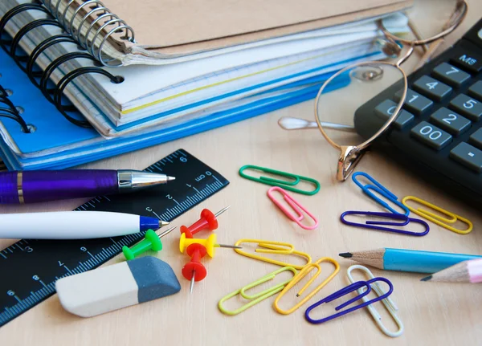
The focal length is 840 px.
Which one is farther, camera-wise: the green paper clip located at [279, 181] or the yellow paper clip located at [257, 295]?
The green paper clip.
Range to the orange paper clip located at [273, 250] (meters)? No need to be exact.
0.26 m.
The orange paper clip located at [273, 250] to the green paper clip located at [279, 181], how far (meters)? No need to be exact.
0.03 m.
